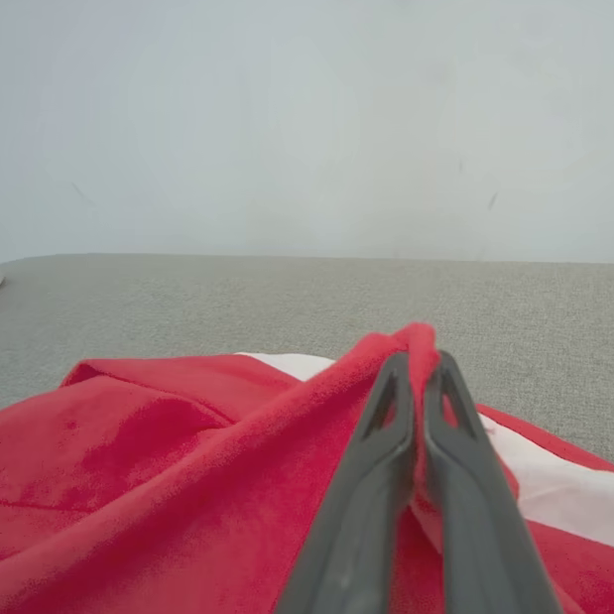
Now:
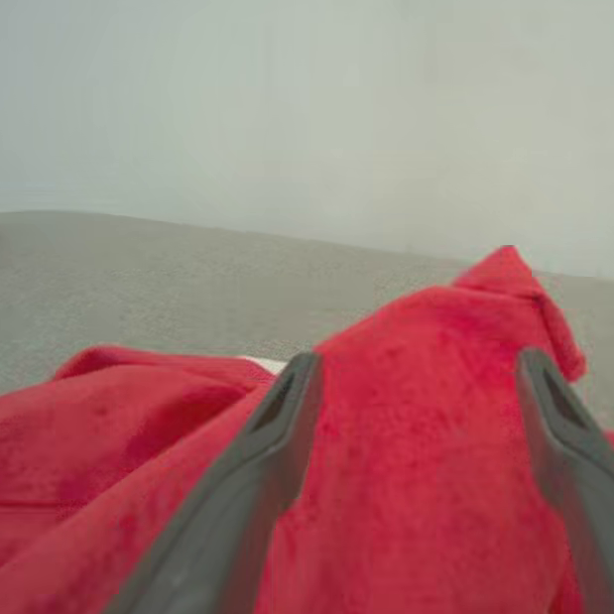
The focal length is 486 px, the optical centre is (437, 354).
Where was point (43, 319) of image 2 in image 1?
[62, 347]
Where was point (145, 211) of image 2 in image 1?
[142, 248]
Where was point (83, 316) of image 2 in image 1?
[98, 341]
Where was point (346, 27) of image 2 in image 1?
[313, 57]
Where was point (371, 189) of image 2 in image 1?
[352, 205]
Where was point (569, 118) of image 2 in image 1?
[527, 119]
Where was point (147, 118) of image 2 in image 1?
[136, 160]
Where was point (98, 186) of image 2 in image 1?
[96, 229]
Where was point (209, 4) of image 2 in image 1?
[185, 49]
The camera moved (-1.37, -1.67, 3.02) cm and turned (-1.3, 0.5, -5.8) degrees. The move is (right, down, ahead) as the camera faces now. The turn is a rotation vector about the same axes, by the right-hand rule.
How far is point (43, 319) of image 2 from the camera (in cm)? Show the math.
Match in image 1: (62, 347)
Lens distortion: too large to triangulate
Estimated depth ≈ 29.2 cm
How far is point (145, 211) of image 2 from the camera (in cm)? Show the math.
Match in image 1: (142, 248)
Lens distortion: small
With the camera's turn undone = (142, 248) rotated by (1.3, -0.5, 5.8) degrees = (147, 206)
Parallax in y = 206 - 211 = -5 px, too small to triangulate
Estimated depth ≈ 68.1 cm
